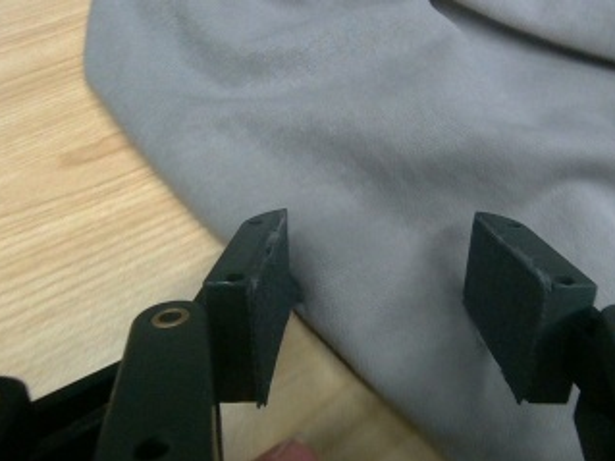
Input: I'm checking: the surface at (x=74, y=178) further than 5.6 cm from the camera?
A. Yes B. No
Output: A. Yes
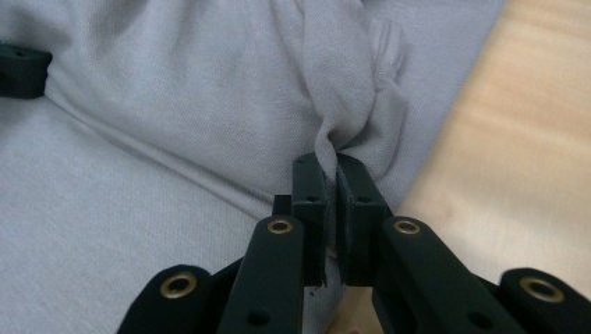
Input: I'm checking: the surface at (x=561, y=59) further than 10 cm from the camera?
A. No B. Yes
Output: B. Yes
